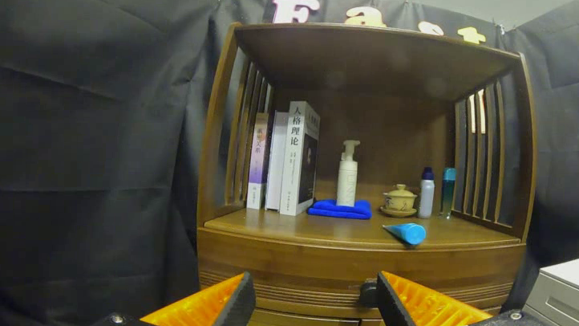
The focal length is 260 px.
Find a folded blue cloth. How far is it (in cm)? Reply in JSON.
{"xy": [340, 209], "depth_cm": 54.8}
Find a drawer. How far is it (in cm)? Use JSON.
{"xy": [348, 268], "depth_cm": 33.8}
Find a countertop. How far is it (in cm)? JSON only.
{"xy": [316, 229], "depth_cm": 42.3}
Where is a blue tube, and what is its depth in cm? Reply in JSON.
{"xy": [407, 232], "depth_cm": 34.4}
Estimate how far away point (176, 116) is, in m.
0.98
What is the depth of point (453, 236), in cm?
38.5
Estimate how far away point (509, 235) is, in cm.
35.4
